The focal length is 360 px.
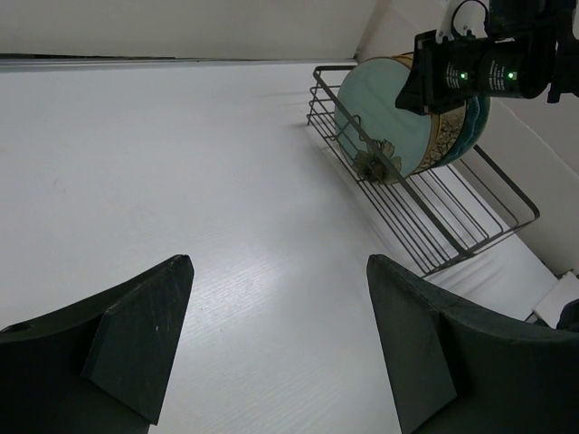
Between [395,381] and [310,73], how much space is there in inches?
31.46

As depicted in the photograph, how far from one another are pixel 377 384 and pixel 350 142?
1.274 ft

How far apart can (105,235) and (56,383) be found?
1.310 ft

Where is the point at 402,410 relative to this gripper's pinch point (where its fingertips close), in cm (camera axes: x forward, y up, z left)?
(-4.4, -4.1, -3.9)

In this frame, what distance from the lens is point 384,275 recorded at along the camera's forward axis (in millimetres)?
124

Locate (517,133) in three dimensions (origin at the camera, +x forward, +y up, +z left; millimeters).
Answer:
(737, 187, -473)

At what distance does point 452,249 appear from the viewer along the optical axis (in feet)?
2.090

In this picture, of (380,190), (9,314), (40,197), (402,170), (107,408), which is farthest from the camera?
(380,190)

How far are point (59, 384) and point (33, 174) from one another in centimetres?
46.3

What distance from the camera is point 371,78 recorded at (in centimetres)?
57.6

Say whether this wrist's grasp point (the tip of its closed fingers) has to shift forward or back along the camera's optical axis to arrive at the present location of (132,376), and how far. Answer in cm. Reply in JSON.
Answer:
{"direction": "back", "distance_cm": 5.4}

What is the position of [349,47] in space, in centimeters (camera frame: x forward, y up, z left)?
(93.7, 46.6, -15.3)

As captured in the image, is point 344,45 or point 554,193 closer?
point 554,193

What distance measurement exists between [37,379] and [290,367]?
380 millimetres

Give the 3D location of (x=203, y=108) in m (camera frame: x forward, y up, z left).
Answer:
(0.608, 0.195, 0.154)

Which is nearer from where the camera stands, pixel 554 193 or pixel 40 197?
pixel 40 197

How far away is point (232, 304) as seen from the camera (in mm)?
430

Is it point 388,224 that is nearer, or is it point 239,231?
point 239,231

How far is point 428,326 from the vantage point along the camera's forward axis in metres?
0.083

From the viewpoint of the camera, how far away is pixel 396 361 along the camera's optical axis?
111 mm

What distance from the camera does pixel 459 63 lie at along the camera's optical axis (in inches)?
15.89

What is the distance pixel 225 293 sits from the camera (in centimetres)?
43.5

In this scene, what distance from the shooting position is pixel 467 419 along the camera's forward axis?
7.1cm

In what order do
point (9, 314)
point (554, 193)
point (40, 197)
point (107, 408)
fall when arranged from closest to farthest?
point (107, 408) < point (9, 314) < point (40, 197) < point (554, 193)

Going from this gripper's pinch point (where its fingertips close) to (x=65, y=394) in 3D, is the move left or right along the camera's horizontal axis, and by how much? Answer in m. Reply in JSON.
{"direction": "left", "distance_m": 0.038}

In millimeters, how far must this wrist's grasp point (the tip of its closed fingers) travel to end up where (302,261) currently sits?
356

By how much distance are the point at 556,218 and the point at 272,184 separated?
1.952 ft
